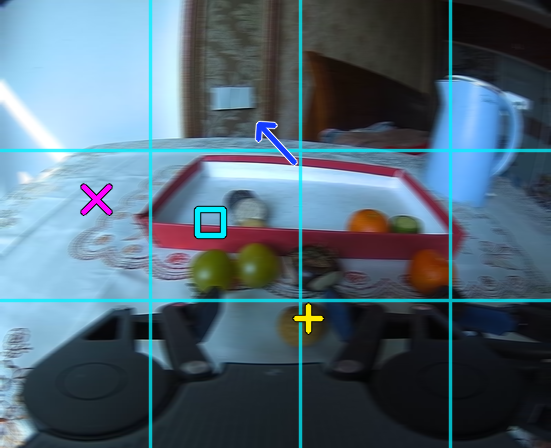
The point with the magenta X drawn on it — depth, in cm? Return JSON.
{"answer_cm": 31.7}
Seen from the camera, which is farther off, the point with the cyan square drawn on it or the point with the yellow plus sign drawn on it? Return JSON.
{"answer": "point with the cyan square drawn on it"}
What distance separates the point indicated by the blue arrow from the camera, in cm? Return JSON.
{"answer_cm": 104.1}
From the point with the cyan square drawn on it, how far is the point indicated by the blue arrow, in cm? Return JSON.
{"answer_cm": 88.3}
